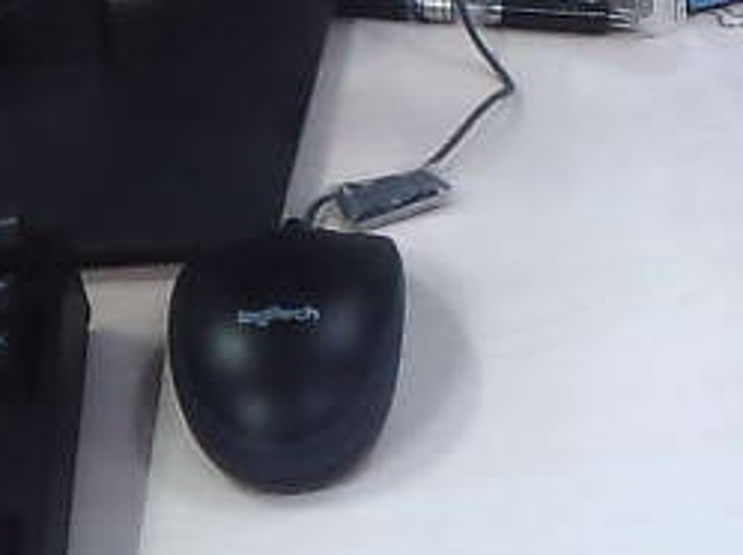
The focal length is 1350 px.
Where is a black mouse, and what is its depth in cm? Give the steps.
Location: (287, 317)
Endpoints: (168, 341), (396, 373)
Apparent size = sqrt((396 - 168)**2 + (373 - 341)**2) = 230 px
True size ~ 5.7 cm
Depth = focal length * true size / apparent size = 1350 * 5.7 / 230 = 33.5 cm
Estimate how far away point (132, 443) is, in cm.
34.9
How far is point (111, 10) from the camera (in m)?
0.573
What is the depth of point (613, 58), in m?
0.526
